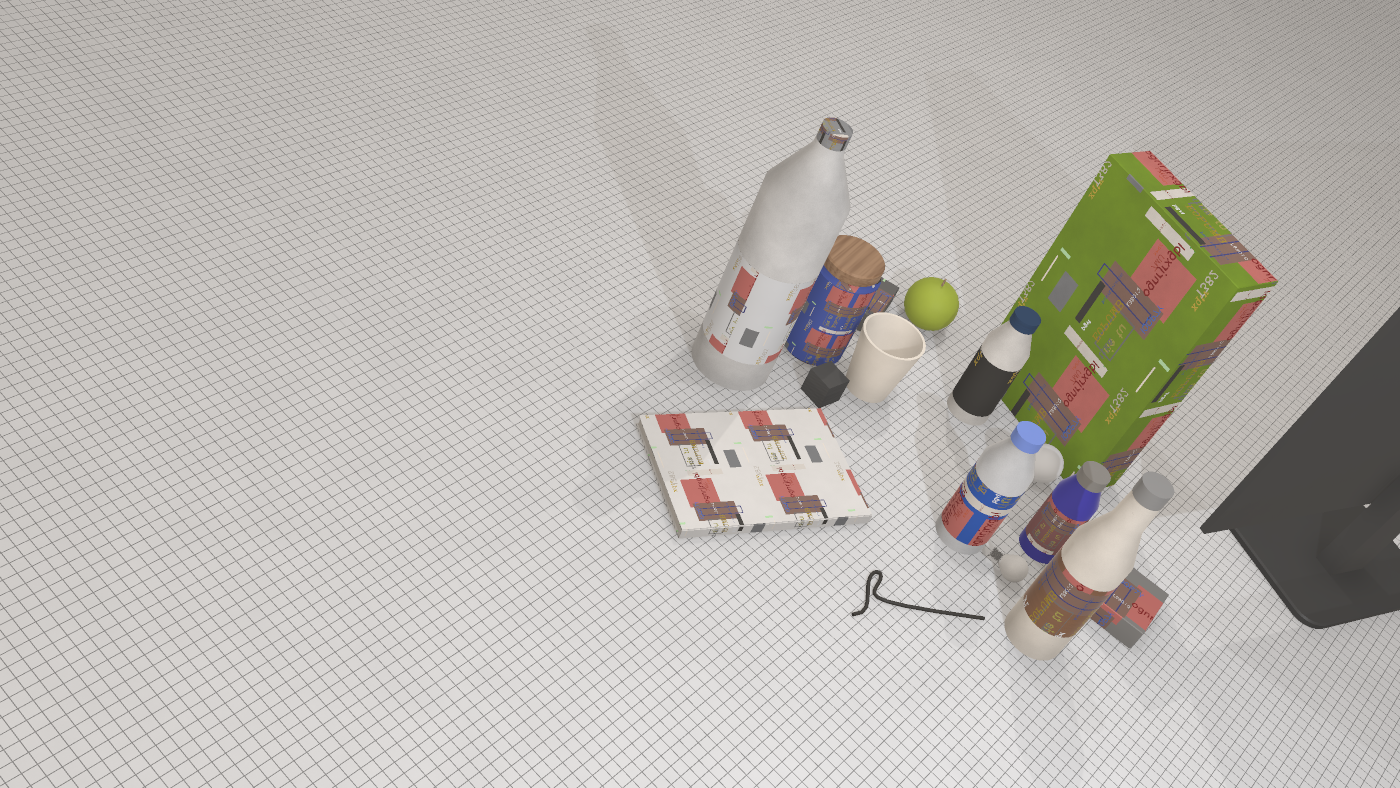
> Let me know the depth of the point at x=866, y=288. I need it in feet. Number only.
4.7
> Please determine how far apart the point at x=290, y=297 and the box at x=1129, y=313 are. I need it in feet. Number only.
2.7
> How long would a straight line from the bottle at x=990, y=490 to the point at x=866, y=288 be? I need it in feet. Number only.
0.8
